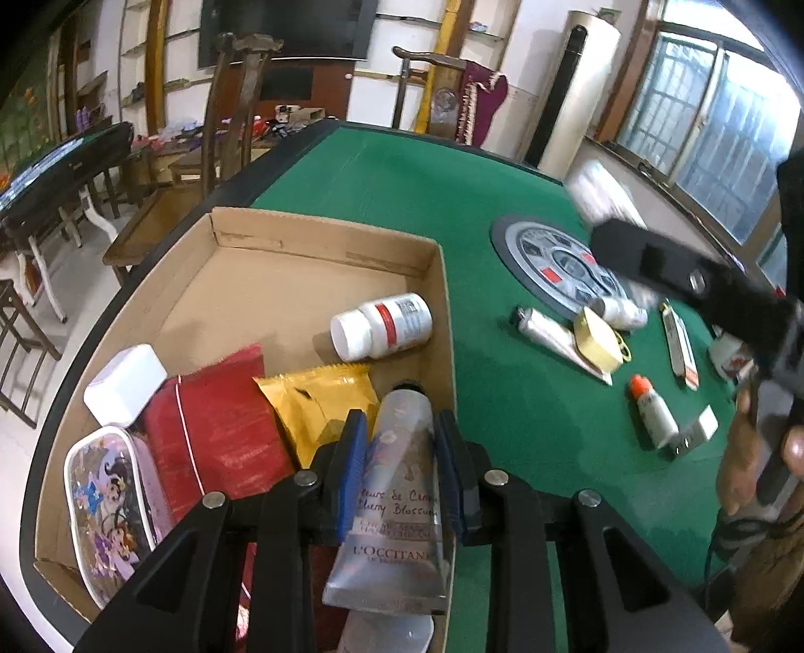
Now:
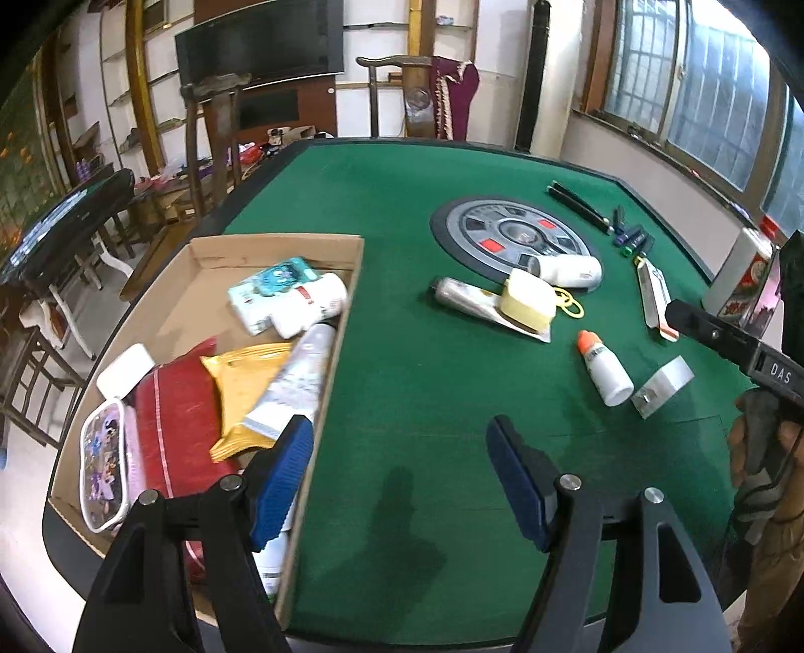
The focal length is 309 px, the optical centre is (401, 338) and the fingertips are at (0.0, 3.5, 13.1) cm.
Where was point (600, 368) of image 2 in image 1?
[655, 413]
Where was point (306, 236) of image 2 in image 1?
[363, 227]
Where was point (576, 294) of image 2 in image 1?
[624, 337]
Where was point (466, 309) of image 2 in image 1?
[549, 345]
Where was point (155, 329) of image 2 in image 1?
[160, 320]
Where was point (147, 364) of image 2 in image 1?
[158, 375]
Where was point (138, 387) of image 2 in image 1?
[149, 409]
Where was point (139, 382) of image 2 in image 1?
[150, 401]
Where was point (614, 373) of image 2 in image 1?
[668, 419]
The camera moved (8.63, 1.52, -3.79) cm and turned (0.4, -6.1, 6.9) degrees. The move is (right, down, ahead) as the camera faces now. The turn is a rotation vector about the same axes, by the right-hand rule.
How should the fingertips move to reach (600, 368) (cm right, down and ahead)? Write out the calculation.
Same point in image 1: (655, 413)
Lens distortion: too large to triangulate
Depth ≈ 20.2 cm
Right of the camera ≈ 15.4 cm
Down from the camera ≈ 2.3 cm
From the fingertips = (right, down, depth) - fingertips = (15.4, 2.3, 20.2) - (0.0, 3.5, 13.1) = (15.4, -1.2, 7.1) cm
Between the fingers? no
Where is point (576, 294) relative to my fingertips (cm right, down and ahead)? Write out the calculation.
Same point in image 1: (624, 337)
Lens distortion: too large to triangulate
Depth ≈ 28.8 cm
Right of the camera ≈ 18.6 cm
Down from the camera ≈ -4.7 cm
From the fingertips = (right, down, depth) - fingertips = (18.6, -4.7, 28.8) - (0.0, 3.5, 13.1) = (18.6, -8.2, 15.7) cm
Between the fingers? no
